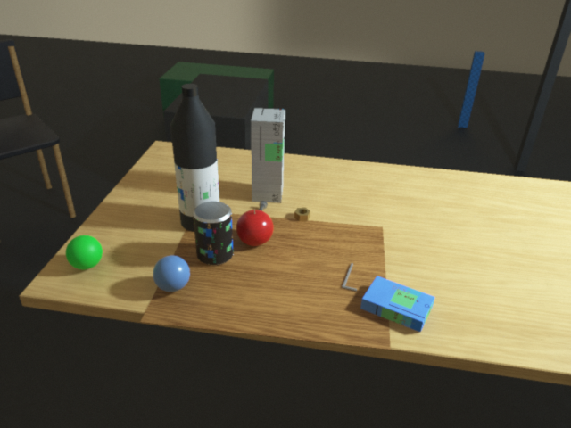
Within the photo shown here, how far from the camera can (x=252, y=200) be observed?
1.211 meters

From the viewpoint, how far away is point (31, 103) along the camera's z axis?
13.275 ft

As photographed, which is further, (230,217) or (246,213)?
(246,213)

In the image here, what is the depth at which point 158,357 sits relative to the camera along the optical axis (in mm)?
1971

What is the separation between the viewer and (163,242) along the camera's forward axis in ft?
3.521

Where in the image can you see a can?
(213, 233)

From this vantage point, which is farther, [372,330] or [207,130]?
[207,130]

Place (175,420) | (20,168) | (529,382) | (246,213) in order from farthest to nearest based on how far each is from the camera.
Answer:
(20,168)
(529,382)
(175,420)
(246,213)

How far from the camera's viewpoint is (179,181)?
1.047 meters

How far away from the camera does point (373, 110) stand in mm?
4119

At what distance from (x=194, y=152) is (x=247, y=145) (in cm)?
152.8

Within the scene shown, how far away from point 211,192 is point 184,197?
0.059 meters

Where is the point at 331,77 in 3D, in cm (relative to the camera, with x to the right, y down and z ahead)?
(43.1, -128.5, 476.9)

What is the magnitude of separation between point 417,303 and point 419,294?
2.5cm

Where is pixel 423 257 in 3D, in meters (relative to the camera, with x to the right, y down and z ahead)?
(0.285, 0.090, 1.053)

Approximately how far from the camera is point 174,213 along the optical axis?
116.4 cm

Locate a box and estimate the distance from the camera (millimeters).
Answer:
(268,154), 1142 millimeters

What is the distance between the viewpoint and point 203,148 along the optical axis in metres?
1.000

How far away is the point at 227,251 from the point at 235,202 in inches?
9.01
